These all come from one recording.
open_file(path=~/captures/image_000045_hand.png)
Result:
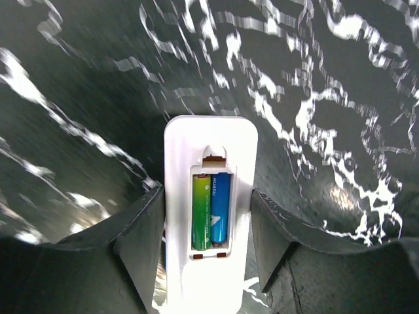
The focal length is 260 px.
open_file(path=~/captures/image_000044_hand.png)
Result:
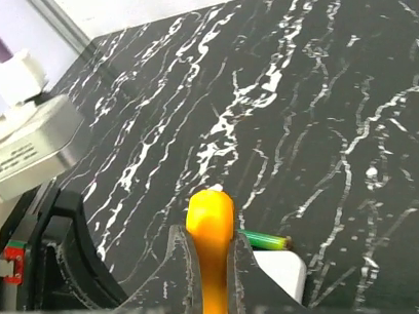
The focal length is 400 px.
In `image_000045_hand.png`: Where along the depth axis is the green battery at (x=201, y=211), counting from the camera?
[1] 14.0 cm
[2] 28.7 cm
1
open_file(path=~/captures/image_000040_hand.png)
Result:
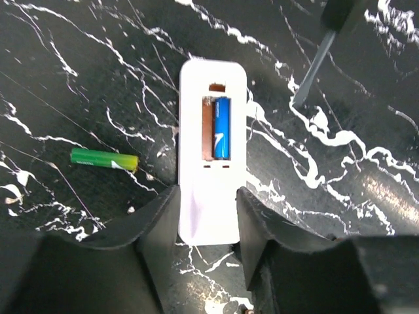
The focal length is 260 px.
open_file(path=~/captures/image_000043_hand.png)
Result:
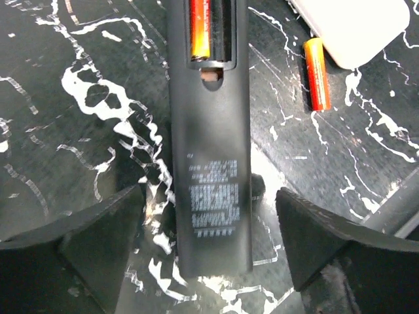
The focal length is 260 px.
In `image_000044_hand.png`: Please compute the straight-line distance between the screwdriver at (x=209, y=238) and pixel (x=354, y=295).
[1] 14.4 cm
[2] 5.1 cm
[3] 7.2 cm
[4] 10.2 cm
1
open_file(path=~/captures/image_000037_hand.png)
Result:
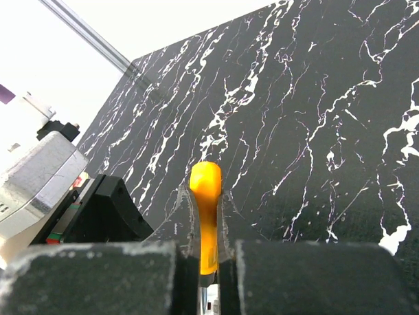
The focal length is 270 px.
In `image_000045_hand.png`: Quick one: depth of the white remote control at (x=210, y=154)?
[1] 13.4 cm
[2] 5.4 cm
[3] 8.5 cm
1
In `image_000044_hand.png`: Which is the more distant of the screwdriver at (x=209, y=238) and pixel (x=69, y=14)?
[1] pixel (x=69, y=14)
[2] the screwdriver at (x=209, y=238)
1
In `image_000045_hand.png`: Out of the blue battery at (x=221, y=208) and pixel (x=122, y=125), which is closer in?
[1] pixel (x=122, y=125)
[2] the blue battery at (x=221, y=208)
2
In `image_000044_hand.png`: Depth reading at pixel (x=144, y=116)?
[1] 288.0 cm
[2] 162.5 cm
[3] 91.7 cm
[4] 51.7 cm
4
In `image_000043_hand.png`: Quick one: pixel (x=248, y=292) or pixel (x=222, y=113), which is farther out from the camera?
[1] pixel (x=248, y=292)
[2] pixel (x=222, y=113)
1
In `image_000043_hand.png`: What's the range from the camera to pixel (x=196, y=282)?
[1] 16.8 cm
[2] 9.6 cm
1
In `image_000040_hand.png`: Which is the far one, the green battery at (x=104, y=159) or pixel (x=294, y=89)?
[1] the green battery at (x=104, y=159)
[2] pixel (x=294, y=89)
2
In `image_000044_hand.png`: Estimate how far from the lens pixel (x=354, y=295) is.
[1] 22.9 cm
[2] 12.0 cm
1
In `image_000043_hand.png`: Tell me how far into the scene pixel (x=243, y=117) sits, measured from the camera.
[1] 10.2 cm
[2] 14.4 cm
2
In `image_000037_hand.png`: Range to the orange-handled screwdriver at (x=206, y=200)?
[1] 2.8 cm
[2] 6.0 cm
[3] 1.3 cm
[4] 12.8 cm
4
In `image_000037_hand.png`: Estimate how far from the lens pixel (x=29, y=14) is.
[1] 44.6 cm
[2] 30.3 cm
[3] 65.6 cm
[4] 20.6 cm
3
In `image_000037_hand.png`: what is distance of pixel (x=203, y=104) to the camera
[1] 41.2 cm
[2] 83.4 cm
1
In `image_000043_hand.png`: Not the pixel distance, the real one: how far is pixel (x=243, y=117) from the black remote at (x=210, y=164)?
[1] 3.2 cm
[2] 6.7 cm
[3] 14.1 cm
1
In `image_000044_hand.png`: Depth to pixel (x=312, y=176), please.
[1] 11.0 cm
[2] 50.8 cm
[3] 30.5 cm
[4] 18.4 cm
3
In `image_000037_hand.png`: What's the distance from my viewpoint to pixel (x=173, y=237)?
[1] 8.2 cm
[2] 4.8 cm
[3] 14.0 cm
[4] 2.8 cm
1
